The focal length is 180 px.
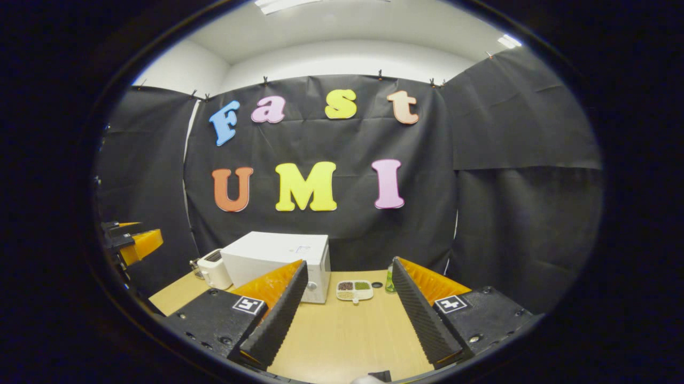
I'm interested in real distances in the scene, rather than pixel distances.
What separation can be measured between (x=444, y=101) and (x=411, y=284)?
4.345ft

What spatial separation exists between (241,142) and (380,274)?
120.2 cm

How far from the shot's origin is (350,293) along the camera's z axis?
626mm

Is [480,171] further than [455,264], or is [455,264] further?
[455,264]

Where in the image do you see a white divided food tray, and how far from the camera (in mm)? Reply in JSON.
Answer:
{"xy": [355, 290], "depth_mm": 651}

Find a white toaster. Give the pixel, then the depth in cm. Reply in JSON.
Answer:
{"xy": [214, 269], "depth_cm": 51.3}

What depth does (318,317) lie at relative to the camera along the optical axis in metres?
0.477

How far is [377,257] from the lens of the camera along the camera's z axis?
971 millimetres

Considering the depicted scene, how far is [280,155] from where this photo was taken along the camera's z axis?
0.942 metres

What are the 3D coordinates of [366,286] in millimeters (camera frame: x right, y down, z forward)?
(101, 463, 672)

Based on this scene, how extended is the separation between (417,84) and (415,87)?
4.7 cm

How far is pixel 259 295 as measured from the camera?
3.19 inches

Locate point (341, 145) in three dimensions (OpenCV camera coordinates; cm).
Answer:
(-1.9, -33.3, 94.6)

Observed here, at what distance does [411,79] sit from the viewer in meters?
0.887

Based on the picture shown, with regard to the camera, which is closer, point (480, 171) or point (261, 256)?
point (261, 256)

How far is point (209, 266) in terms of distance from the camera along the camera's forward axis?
1.681ft

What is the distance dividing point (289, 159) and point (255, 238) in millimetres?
535

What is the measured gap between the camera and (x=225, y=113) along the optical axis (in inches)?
33.99

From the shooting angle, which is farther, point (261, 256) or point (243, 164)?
point (243, 164)

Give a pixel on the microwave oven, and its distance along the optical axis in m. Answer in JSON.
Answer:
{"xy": [278, 258], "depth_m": 0.537}
